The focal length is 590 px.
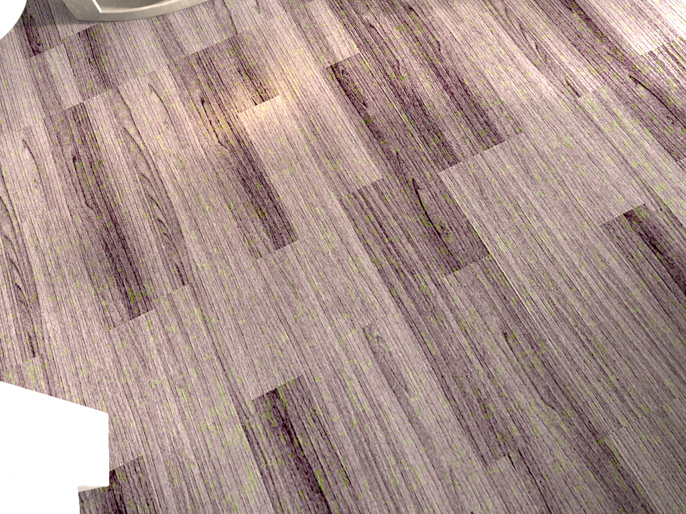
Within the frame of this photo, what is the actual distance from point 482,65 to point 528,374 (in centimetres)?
79

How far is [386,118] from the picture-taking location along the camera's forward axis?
58.7 inches

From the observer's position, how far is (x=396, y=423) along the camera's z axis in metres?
1.19

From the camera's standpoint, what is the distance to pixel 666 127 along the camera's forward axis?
55.1 inches

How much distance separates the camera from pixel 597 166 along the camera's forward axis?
1375 millimetres

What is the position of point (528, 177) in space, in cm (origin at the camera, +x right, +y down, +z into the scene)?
(43, -13, 138)

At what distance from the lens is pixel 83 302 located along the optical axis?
1.37 metres

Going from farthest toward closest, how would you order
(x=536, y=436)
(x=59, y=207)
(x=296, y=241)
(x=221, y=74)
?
1. (x=221, y=74)
2. (x=59, y=207)
3. (x=296, y=241)
4. (x=536, y=436)

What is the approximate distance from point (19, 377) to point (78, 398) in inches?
6.1

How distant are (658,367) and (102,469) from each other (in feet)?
3.63

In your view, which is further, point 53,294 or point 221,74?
point 221,74

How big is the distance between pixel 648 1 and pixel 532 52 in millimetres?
345

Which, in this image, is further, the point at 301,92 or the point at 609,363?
the point at 301,92

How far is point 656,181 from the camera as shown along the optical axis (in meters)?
1.34

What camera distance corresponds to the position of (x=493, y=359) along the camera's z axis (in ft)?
4.00

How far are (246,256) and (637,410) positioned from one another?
0.87 metres

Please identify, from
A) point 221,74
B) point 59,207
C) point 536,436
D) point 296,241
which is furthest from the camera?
point 221,74

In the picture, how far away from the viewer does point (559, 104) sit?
4.78 ft

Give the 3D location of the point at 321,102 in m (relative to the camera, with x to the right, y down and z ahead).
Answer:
(-0.06, -0.34, 1.54)

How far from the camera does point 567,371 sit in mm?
1196

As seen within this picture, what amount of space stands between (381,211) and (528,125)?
0.42m

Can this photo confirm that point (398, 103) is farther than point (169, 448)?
Yes

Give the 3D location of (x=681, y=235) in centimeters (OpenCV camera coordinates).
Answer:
(73, 0, 129)
